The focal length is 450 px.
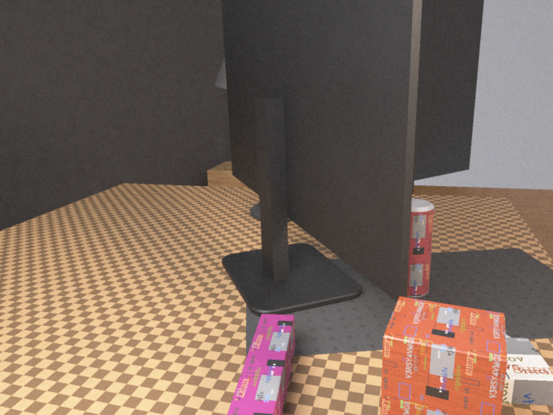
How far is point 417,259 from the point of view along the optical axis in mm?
616

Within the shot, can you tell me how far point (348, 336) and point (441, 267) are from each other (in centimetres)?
26.4

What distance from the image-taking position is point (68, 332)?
583mm

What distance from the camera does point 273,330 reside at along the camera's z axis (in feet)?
1.610

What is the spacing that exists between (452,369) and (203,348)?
31.8cm

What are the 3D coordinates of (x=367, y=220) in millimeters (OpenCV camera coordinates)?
(90, 13, 443)

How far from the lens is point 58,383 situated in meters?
0.485

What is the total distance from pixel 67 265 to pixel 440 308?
26.27 inches

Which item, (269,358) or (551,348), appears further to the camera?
(551,348)

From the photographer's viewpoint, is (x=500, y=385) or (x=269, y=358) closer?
(x=500, y=385)

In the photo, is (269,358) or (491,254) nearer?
(269,358)

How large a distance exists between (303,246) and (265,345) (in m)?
0.364

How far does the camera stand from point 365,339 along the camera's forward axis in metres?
0.544

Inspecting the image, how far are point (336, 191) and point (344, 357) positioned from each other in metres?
0.189

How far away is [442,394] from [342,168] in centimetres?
24.4

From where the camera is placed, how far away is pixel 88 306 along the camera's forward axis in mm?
648

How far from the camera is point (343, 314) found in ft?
1.973

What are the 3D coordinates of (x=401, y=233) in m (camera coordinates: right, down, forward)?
(0.108, 0.023, 0.391)

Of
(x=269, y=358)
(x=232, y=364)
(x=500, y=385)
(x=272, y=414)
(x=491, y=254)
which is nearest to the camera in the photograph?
(x=500, y=385)

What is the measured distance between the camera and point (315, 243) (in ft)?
2.807

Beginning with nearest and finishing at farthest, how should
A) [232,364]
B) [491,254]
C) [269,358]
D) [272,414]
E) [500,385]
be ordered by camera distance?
[500,385], [272,414], [269,358], [232,364], [491,254]

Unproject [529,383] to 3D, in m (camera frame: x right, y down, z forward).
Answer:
(0.238, 0.165, 0.422)

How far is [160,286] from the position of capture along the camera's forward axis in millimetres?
704
